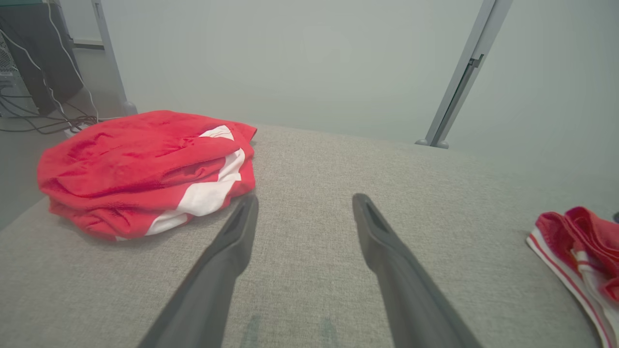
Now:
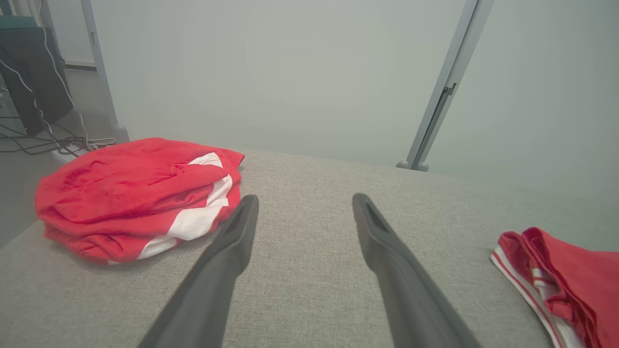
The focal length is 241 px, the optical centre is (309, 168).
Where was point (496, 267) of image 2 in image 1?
[533, 250]
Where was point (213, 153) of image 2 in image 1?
[224, 126]
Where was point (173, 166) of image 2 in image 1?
[182, 139]
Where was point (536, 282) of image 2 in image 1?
[580, 266]
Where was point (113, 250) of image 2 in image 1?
[120, 225]
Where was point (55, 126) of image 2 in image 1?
[67, 106]
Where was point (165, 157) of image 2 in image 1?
[174, 130]
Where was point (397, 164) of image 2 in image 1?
[416, 142]
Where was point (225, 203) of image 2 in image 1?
[238, 177]
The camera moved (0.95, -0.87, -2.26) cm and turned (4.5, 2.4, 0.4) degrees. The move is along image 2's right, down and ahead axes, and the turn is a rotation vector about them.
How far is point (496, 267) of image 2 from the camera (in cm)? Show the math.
In image 1: (533, 250)
Lens distortion: too large to triangulate
Depth by eye ≈ 25.2 cm
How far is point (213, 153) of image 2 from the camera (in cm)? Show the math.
In image 1: (224, 126)
Lens distortion: small
With the camera's turn undone = (224, 126) rotated by (-4.5, -2.4, -0.4) degrees = (213, 145)
Disparity in y = 145 - 153 = -8 px, too small to triangulate
Depth by eye ≈ 33.7 cm
